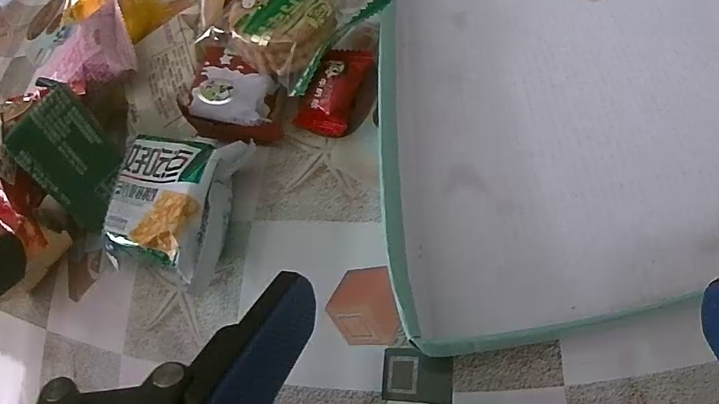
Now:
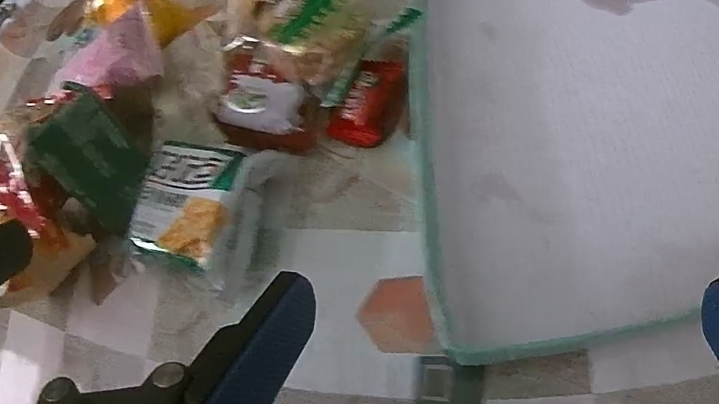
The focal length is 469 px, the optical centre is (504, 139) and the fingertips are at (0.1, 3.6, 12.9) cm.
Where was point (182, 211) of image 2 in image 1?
[152, 204]
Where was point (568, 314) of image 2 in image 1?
[538, 305]
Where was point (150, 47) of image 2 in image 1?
[123, 42]
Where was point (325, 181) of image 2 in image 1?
[294, 172]
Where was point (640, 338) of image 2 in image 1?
[613, 329]
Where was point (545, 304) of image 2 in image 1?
[514, 295]
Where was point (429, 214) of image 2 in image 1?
[394, 204]
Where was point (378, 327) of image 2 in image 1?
[347, 319]
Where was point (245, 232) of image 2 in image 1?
[213, 225]
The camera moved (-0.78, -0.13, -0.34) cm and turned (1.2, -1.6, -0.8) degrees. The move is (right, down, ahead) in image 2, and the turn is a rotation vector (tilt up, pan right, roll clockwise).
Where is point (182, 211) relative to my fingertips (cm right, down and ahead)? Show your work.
Same point in image 1: (152, 204)
Lens distortion: too large to triangulate
Estimated depth ~ 15.3 cm
Right of the camera ~ -12.8 cm
Down from the camera ~ 2.9 cm
Offset = (right, down, depth) - fingertips = (-12.8, 2.9, 15.3) - (0.1, 3.6, 12.9) = (-12.9, -0.7, 2.4) cm
If I closed now, would that point be between the fingertips? no
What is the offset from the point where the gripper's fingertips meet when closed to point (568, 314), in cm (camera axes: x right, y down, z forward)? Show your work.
Same point in image 1: (538, 305)
Lens distortion: too large to triangulate
Estimated depth ~ 16.3 cm
Right of the camera ~ 2.4 cm
Down from the camera ~ 6.5 cm
Offset = (right, down, depth) - fingertips = (2.4, 6.5, 16.3) - (0.1, 3.6, 12.9) = (2.3, 2.9, 3.4) cm
If I closed now, would that point be between the fingertips? no
